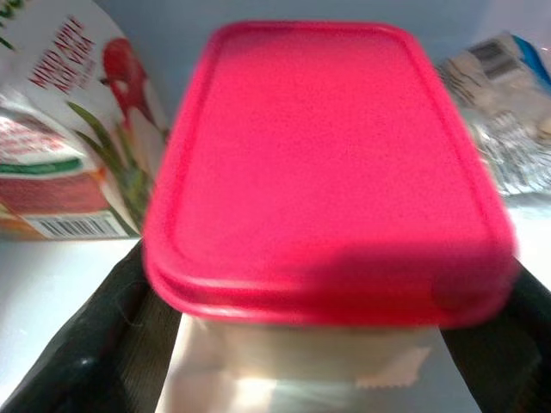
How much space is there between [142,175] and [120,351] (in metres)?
0.087

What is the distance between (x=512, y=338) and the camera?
2.43 inches

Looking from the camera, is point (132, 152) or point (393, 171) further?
point (132, 152)

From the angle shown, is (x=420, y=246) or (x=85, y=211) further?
(x=85, y=211)

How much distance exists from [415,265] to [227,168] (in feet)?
0.124

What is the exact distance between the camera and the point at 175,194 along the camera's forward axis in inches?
2.52

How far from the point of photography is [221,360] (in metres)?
0.113

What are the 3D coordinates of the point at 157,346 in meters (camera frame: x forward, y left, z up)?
(0.073, 0.025, -0.029)

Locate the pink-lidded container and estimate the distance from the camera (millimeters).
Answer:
(323, 163), 69 millimeters

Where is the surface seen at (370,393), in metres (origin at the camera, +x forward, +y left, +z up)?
(0.106, -0.028, -0.057)

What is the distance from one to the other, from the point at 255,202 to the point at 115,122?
81 millimetres

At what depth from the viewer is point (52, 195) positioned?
0.388ft

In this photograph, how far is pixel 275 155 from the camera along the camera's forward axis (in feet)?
0.228

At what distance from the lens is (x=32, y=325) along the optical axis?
12.8cm

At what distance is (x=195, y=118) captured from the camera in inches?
2.98

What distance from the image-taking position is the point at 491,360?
0.067m

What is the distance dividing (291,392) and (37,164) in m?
0.106

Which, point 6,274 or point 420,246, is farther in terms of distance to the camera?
point 6,274
